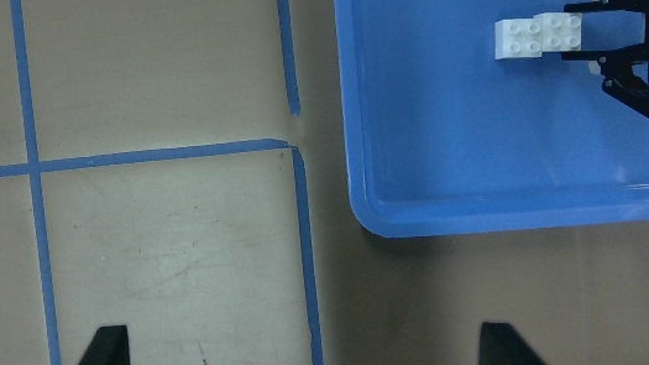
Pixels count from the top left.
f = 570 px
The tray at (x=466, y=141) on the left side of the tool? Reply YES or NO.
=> NO
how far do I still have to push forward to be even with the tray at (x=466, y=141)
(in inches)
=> 13.6
